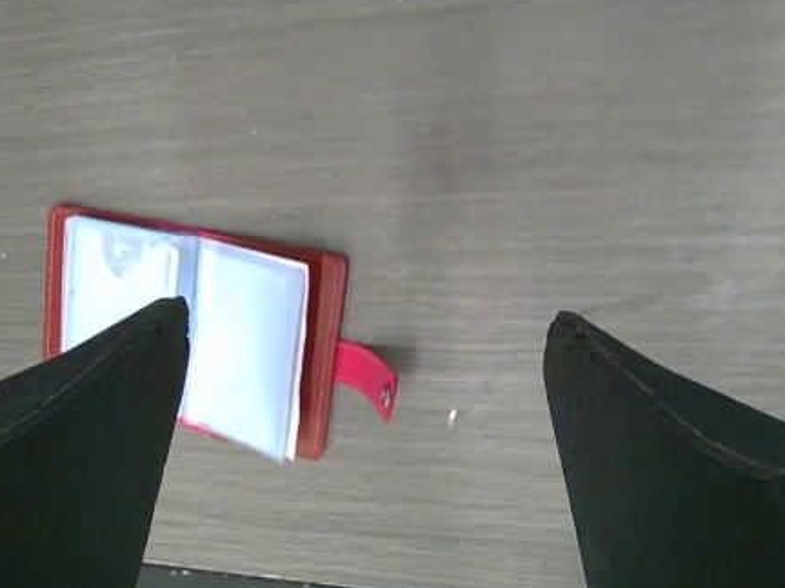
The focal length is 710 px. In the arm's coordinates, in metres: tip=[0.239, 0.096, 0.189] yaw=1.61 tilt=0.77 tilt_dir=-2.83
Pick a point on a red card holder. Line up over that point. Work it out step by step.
Red card holder: at (333, 362)
Where the gripper would land: (468, 225)
Gap right in the picture ≈ -0.062 m
Gap up in the picture ≈ -0.068 m
Picture right, in the arm's axes = (cos(yaw), sin(yaw)) = (cos(1.61), sin(1.61)) = (-0.039, 0.999)
Picture up, in the arm's axes = (-sin(yaw), cos(yaw)) = (-0.999, -0.039)
Move = gap right · picture right + gap up · picture up = -0.062 · (-0.039, 0.999) + (-0.068) · (-0.999, -0.039) = (0.070, -0.059) m
New position = tip + move = (0.239, 0.096) + (0.070, -0.059) = (0.309, 0.037) m
Length of the move = √(0.070² + (-0.059)²) = 0.092 m
Lined up to begin with (within 0.02 m)? 0.092 ≥ 0.02, so no
